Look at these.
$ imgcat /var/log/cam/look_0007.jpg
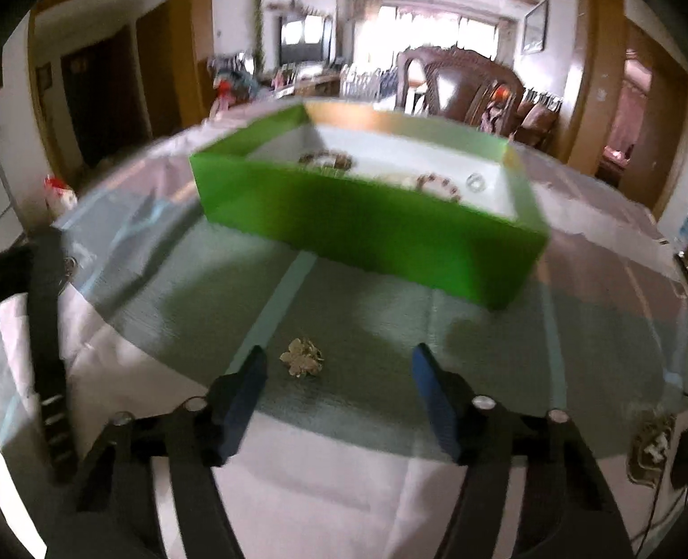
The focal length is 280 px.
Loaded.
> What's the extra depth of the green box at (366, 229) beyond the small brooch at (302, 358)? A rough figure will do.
38 mm
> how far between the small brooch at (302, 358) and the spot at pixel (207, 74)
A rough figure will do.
3416 mm
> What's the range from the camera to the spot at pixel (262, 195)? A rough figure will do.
190 mm
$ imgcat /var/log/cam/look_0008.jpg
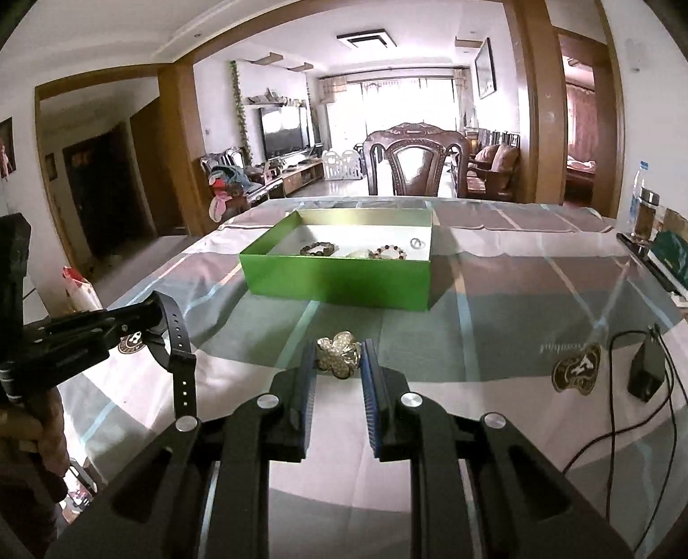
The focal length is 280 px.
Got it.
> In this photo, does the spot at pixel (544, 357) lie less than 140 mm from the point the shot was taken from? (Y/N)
N
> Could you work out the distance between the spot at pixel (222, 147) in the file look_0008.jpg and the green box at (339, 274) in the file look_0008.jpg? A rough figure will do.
3783 mm
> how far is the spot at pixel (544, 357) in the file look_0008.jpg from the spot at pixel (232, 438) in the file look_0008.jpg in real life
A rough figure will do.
317 mm
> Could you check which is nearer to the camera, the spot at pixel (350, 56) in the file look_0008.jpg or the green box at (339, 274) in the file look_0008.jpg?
The green box at (339, 274) in the file look_0008.jpg
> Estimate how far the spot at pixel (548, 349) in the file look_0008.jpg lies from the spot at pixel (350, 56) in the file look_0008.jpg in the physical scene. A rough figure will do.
5639 mm
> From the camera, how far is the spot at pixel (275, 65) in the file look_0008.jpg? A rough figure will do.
3655 mm
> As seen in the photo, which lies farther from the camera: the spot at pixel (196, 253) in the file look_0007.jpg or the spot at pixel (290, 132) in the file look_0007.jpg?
The spot at pixel (290, 132) in the file look_0007.jpg
